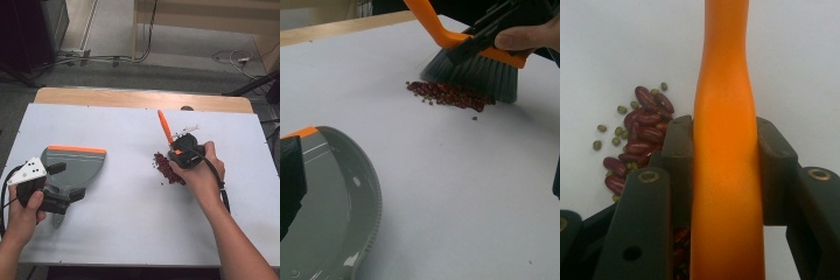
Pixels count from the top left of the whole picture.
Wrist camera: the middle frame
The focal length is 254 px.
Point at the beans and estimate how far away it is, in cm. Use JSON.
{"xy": [447, 93], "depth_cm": 35.5}
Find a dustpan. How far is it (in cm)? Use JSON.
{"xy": [330, 193], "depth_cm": 20.7}
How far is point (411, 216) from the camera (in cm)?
20.4
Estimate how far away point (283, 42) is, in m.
0.418
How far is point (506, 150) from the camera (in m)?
0.288
